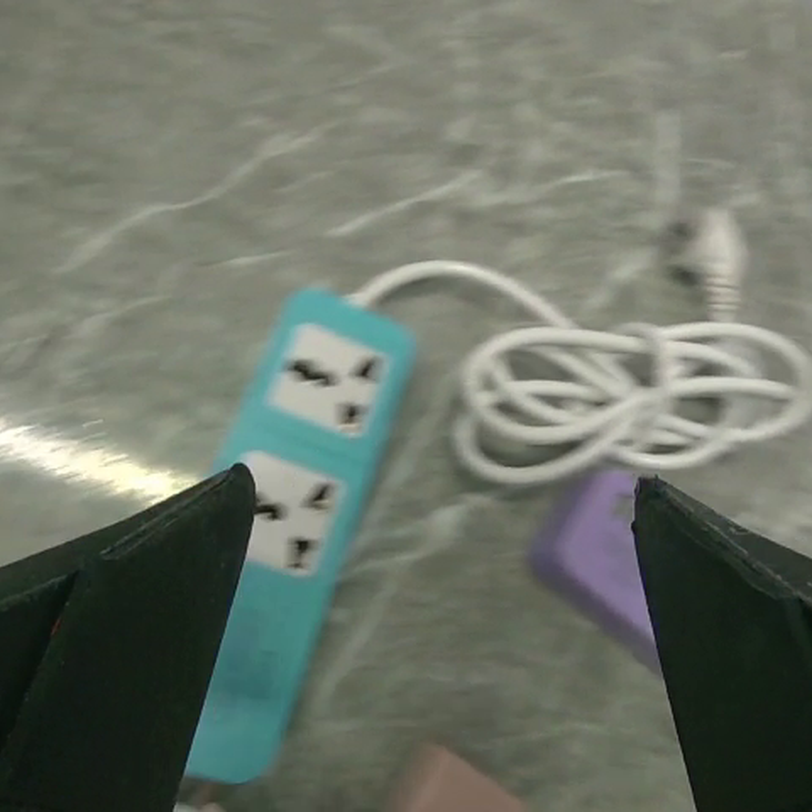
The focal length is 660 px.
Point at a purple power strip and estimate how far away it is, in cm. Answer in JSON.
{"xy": [584, 550], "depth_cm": 25.4}
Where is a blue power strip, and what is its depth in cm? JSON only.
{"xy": [310, 432], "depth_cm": 22.5}
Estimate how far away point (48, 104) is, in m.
0.25
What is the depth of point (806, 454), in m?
0.36
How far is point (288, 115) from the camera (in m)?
0.29
